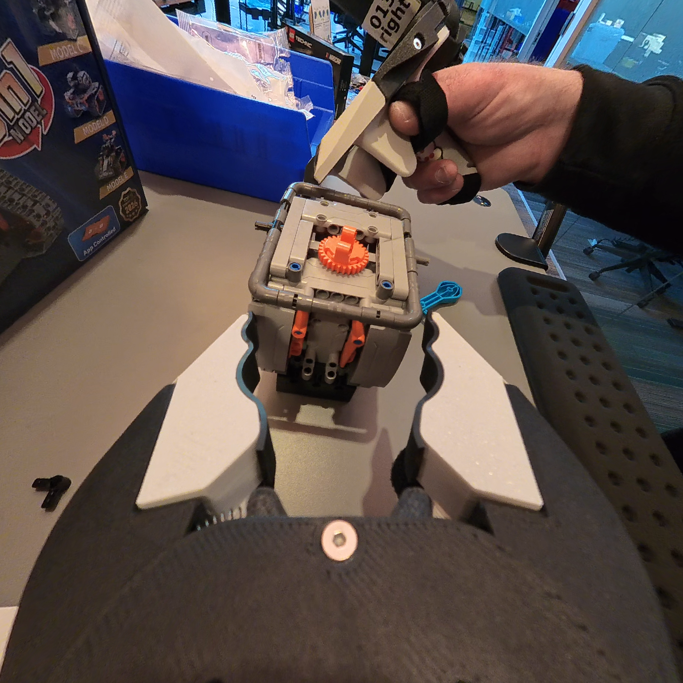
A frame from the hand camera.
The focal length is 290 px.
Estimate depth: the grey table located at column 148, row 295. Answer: ~24.3 cm
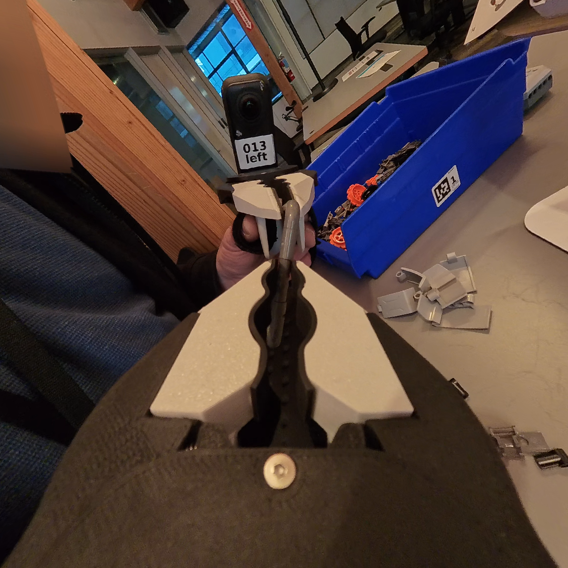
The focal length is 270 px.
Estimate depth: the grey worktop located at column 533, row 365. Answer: ~19.5 cm
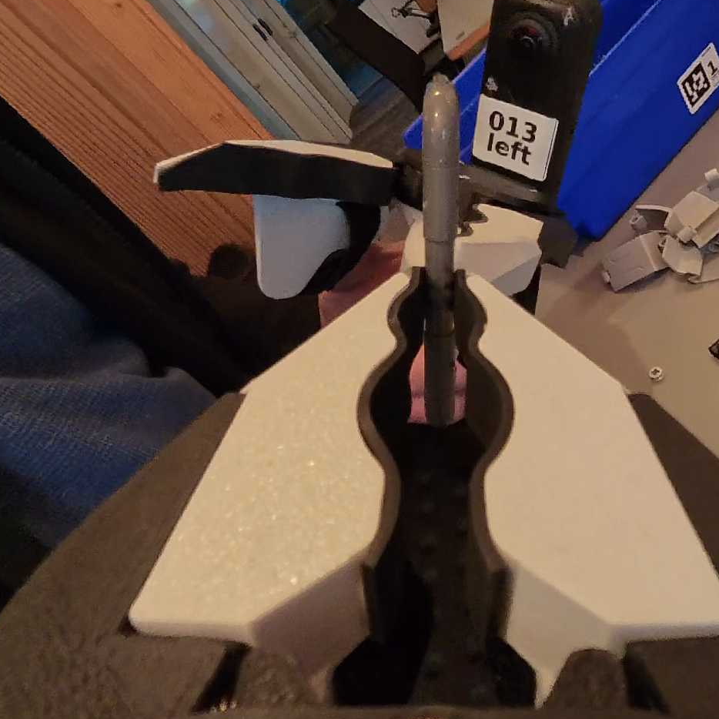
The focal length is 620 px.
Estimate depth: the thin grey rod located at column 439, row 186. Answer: ~12.6 cm
